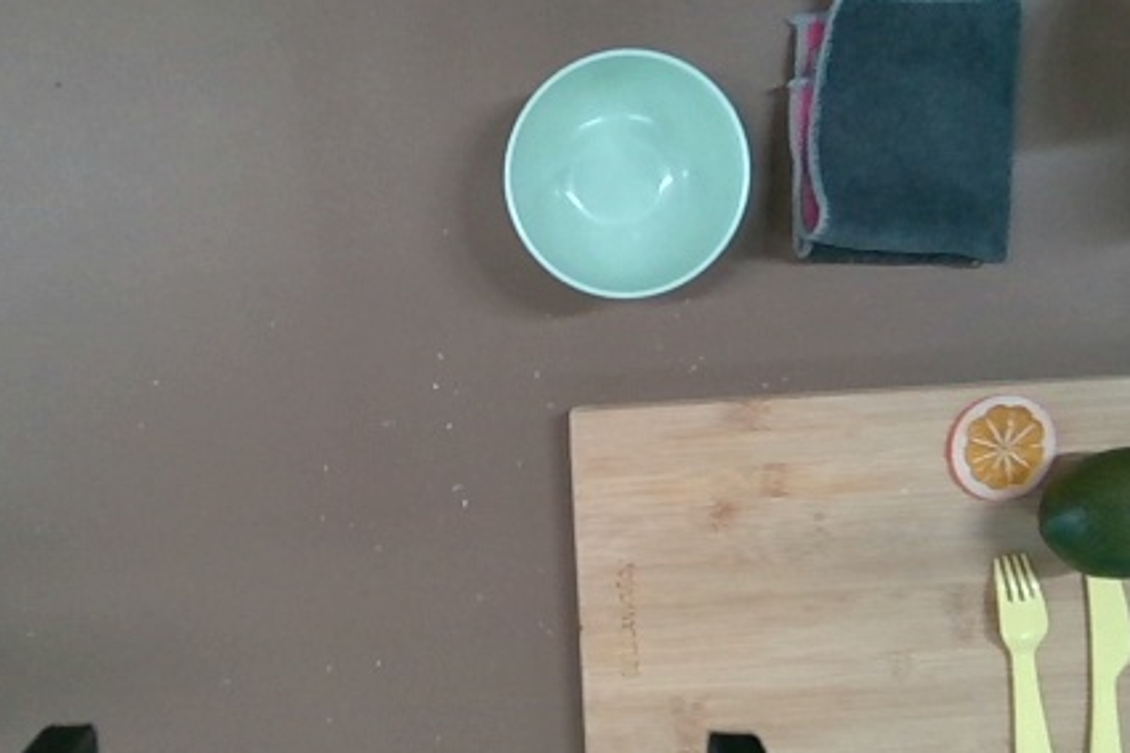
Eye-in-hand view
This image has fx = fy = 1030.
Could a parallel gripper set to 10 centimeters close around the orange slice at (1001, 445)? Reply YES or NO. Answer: YES.
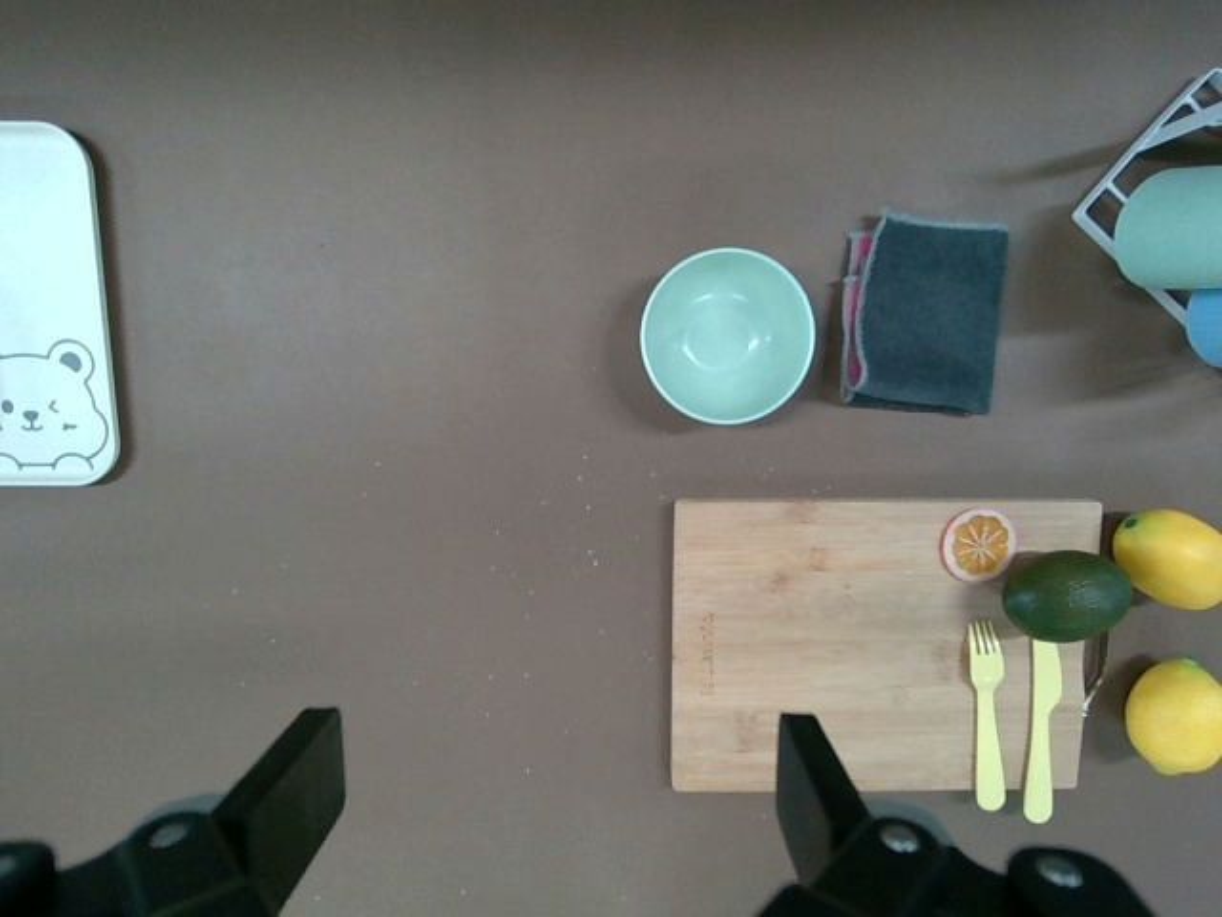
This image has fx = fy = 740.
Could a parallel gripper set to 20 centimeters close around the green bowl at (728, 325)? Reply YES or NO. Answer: YES.
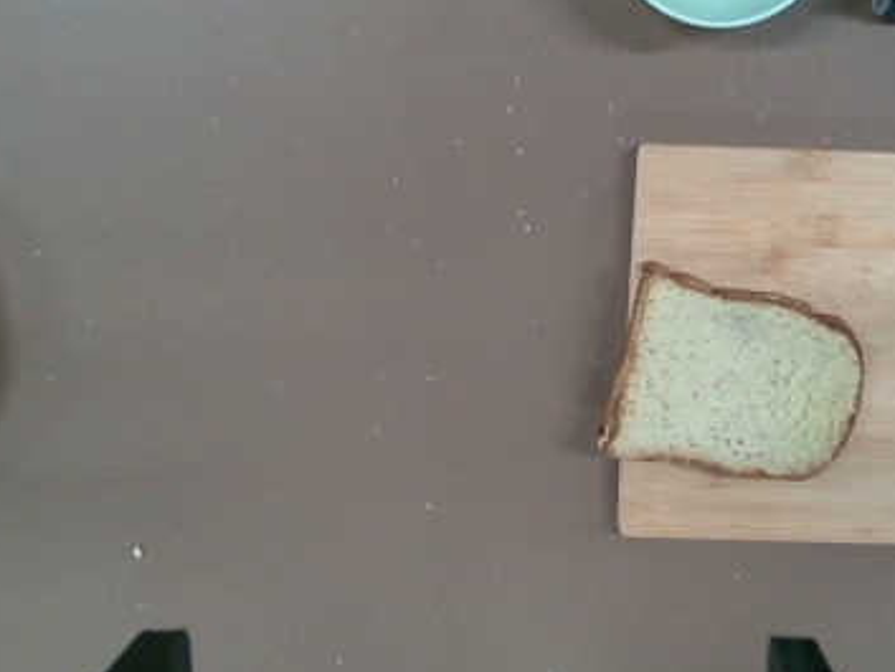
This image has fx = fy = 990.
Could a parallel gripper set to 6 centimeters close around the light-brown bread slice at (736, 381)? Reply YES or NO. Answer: NO.
